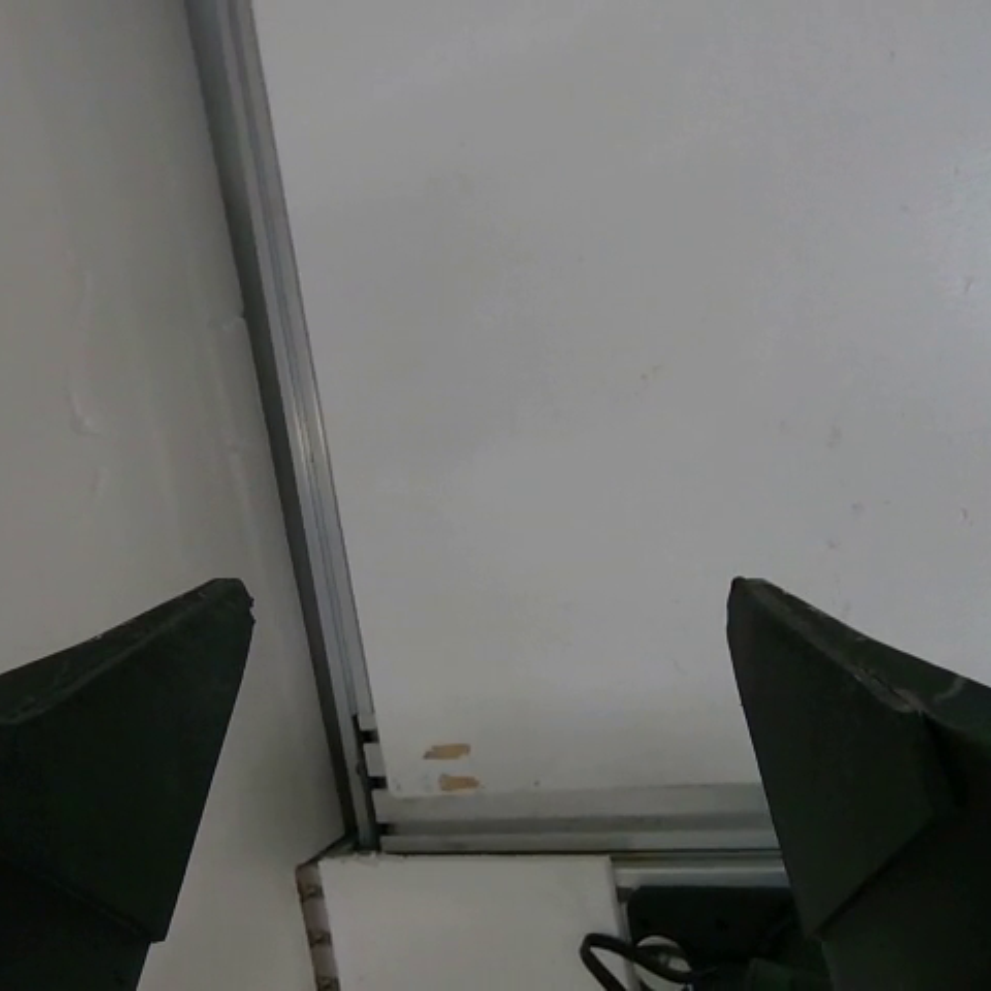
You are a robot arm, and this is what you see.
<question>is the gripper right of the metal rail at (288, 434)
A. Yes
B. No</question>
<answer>A</answer>
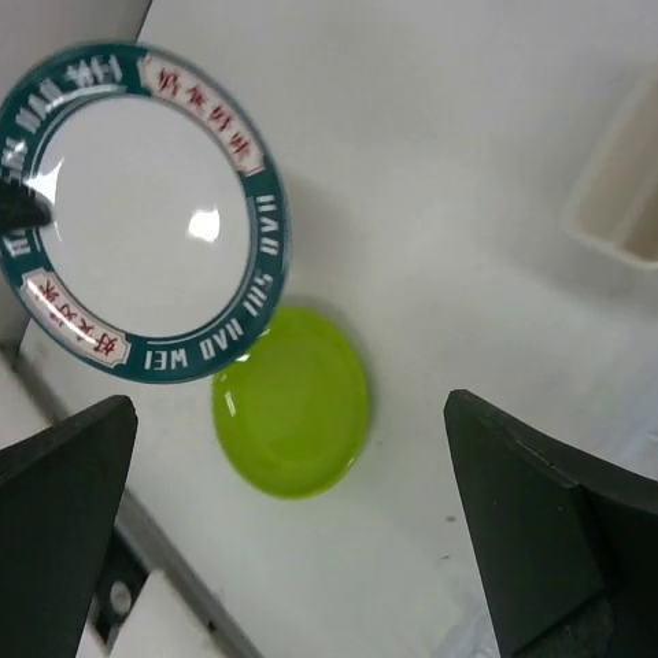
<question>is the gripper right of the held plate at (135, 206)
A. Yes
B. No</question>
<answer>A</answer>
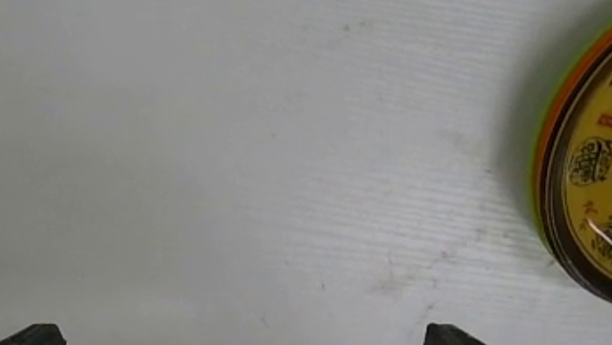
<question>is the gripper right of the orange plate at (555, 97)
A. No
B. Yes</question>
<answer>A</answer>
